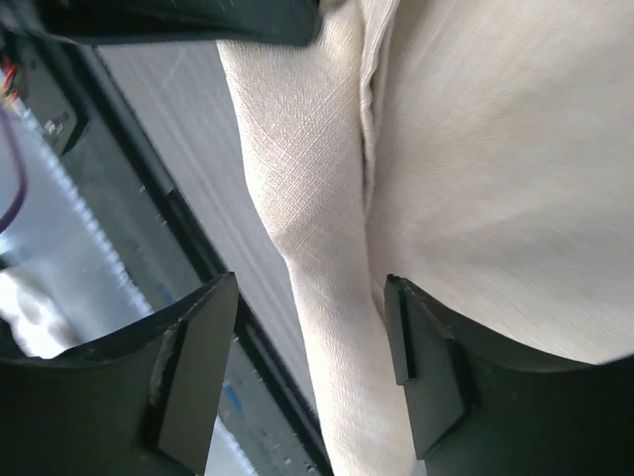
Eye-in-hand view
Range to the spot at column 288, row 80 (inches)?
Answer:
5.1
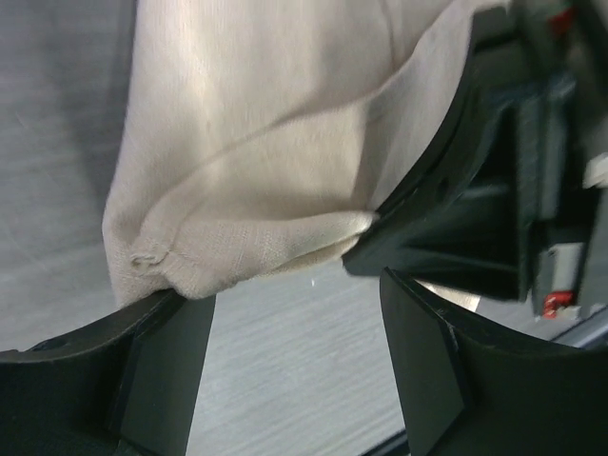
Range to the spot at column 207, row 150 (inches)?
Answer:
5.6
